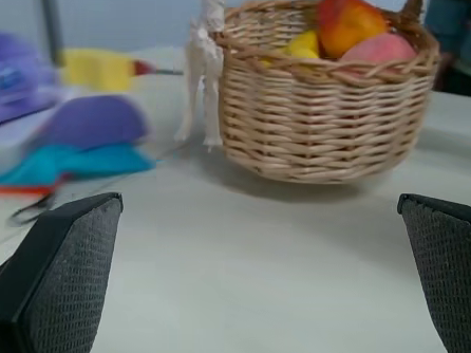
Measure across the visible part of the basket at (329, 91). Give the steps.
Actual span ≈ 16.1 cm
Edges: (219, 91), (430, 91)
Apparent span = 430 - 219 = 211 px
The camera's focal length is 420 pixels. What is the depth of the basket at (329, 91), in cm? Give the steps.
Depth = focal length · actual span / apparent span = 420 · 16.1 / 211 = 32.0 cm
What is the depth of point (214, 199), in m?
0.349
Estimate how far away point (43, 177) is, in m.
0.357
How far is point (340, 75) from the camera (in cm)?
28.2
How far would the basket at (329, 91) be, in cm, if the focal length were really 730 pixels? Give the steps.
Depth = focal length · actual span / apparent span = 730 · 16.1 / 211 = 55.7 cm
